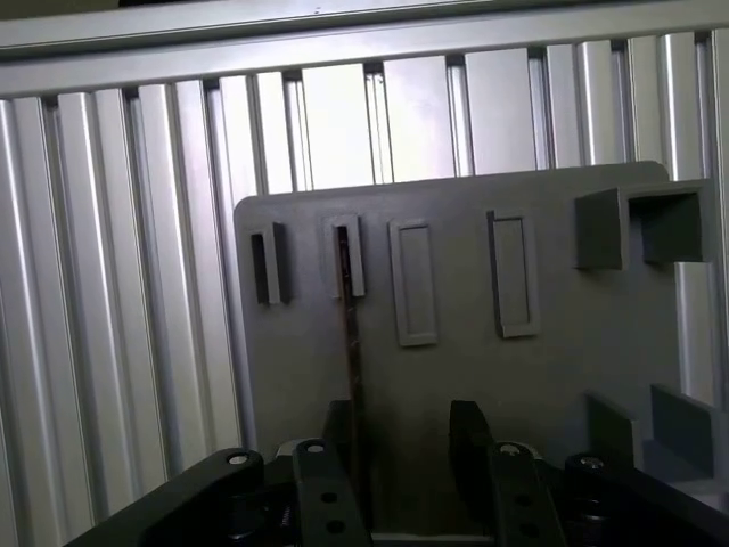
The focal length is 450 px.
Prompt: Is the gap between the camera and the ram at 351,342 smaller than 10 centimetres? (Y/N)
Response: N.

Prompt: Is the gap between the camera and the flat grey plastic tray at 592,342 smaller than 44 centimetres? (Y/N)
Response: Y.

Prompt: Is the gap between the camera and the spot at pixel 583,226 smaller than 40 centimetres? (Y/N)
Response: Y.

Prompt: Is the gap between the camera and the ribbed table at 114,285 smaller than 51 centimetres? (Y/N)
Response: Y.

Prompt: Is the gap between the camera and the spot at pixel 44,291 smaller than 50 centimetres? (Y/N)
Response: Y.

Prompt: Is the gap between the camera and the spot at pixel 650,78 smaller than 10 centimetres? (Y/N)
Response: N.

